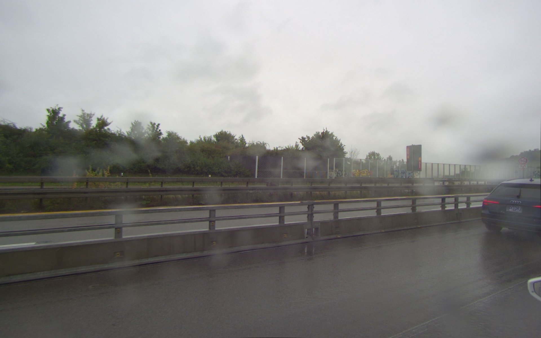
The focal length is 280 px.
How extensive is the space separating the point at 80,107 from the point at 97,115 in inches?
73.2

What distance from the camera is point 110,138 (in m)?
35.7

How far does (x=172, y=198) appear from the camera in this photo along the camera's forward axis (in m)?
12.0

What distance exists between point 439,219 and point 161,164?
33158 millimetres

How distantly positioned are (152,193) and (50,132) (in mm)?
28240

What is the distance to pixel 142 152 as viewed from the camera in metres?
34.8

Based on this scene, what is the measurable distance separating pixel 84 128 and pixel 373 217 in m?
36.5

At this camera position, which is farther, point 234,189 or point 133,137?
point 133,137

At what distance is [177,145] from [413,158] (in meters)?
28.7

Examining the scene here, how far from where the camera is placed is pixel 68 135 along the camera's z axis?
32.3 meters

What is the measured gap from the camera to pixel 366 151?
234 feet

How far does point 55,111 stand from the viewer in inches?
1253

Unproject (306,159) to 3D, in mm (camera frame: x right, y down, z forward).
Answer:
(5241, -1687, 43182)

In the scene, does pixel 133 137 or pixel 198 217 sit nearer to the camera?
pixel 198 217

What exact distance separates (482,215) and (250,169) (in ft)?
112

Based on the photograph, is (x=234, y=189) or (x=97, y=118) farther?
(x=97, y=118)

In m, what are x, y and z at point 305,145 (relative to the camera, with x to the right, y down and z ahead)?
(5.86, -4.41, 50.20)

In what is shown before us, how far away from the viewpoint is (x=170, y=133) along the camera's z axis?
37.4m

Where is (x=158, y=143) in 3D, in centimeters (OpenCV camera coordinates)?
(-1535, -353, 3722)

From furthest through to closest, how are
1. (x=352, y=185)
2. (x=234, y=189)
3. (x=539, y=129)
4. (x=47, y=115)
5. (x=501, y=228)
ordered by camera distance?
(x=47, y=115), (x=539, y=129), (x=352, y=185), (x=234, y=189), (x=501, y=228)

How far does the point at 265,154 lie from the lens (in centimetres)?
4038

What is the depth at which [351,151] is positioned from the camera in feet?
172

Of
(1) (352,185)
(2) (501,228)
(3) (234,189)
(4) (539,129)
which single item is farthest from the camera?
(4) (539,129)
